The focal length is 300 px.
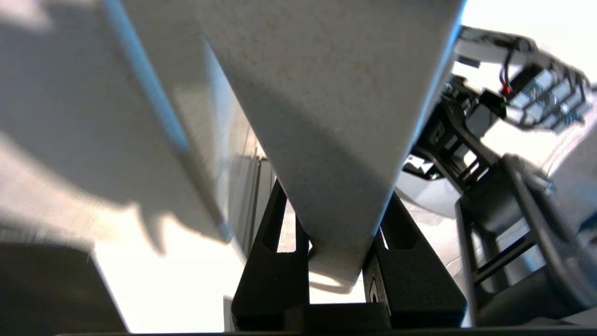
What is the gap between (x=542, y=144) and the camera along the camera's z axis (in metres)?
1.192

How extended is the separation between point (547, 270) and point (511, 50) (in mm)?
588

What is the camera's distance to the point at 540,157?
1.222 m

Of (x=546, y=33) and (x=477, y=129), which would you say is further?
(x=477, y=129)

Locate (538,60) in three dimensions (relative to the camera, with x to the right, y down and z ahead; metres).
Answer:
(0.599, -0.270, 0.740)

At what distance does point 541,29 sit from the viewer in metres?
0.817

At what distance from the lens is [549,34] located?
825 millimetres

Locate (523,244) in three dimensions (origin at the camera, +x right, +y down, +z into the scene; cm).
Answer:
(35.9, 12.1, 47.4)

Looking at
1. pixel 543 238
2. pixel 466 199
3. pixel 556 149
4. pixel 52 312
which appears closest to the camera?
pixel 543 238

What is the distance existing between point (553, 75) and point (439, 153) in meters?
0.322

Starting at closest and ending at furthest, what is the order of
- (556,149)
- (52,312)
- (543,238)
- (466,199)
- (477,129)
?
(543,238), (52,312), (466,199), (477,129), (556,149)

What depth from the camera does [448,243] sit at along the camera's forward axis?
150.6cm

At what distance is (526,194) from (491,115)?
0.536 metres

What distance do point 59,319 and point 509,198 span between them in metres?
0.912

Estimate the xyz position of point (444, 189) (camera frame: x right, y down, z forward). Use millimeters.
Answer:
(492, 70, 1012)

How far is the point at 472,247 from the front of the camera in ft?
2.050

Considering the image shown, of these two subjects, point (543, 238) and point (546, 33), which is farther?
point (546, 33)

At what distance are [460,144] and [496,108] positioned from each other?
174 millimetres

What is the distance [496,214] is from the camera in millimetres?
680

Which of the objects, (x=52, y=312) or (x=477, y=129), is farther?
(x=477, y=129)

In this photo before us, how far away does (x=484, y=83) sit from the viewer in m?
0.788

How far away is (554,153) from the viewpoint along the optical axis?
3.972ft

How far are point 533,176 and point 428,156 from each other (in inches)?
11.57
